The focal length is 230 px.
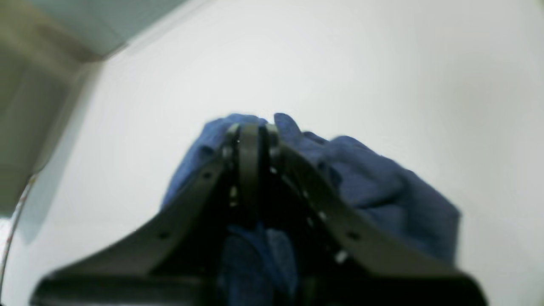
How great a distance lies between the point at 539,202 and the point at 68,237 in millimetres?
483

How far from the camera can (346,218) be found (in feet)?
0.21

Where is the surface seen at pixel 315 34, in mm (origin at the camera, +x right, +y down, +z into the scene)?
(54, -143, 279)

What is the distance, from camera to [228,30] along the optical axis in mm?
365

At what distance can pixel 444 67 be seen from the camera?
198 millimetres

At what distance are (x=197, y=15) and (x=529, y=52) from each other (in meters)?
0.46

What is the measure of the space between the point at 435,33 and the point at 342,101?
0.344ft

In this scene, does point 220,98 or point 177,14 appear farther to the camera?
point 177,14

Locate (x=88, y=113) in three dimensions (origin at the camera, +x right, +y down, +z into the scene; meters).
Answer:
(-0.351, -0.077, 0.445)

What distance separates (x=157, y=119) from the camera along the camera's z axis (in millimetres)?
342

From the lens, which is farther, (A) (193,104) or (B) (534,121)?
(A) (193,104)

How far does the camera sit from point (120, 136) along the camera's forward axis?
0.36 metres

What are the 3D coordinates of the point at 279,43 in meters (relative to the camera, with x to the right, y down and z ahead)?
(0.012, -0.140, 0.299)

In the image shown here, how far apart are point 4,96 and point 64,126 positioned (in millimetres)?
100

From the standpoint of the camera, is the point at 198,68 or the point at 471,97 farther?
the point at 198,68

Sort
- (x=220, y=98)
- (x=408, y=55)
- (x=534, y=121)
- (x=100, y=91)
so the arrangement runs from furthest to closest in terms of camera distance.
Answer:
1. (x=100, y=91)
2. (x=220, y=98)
3. (x=408, y=55)
4. (x=534, y=121)

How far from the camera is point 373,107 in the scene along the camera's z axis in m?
0.21

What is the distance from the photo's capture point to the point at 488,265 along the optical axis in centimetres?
13.7

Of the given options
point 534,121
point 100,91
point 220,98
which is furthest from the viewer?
point 100,91

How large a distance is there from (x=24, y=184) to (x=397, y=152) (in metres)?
0.63

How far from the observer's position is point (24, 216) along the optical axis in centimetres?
39.4

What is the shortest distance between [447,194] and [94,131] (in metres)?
0.50

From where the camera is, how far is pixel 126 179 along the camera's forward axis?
0.31 metres
